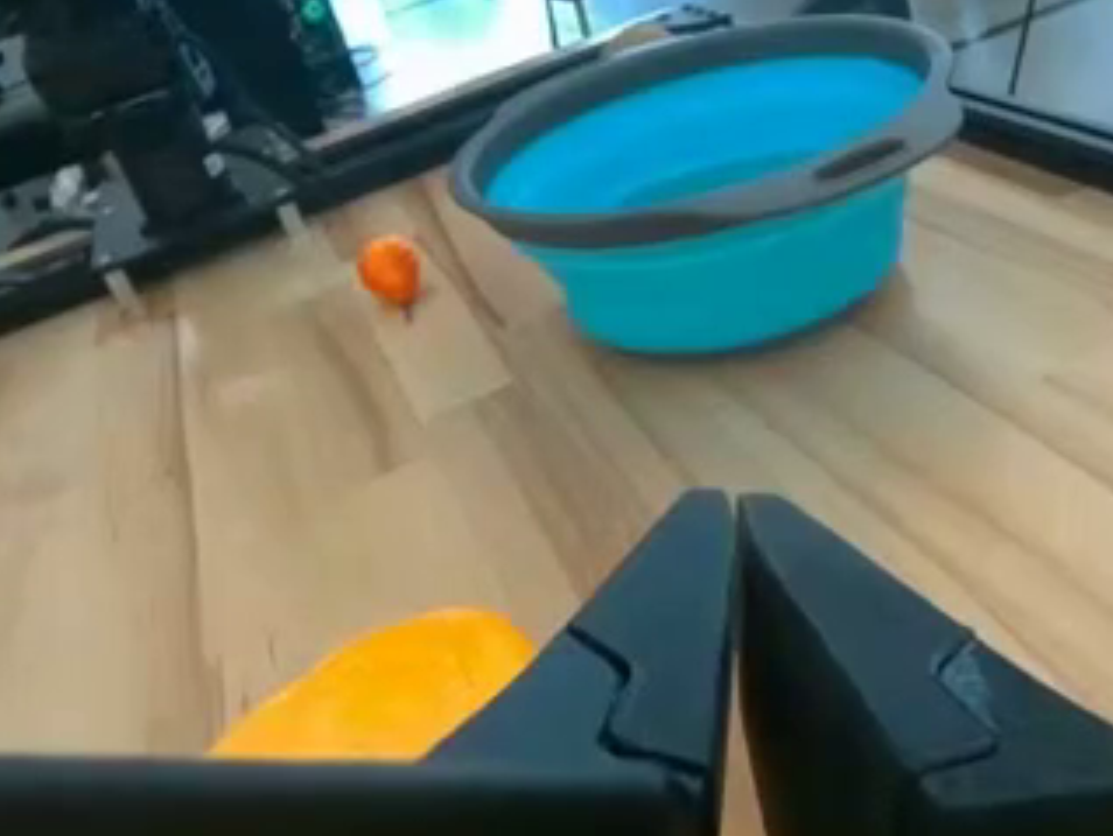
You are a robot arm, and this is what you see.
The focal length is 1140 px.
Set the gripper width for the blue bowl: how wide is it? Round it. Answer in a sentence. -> The real width of the blue bowl is roughly 14 cm.
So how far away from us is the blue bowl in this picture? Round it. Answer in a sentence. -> From where the picture was taken, the blue bowl is about 50 cm away.
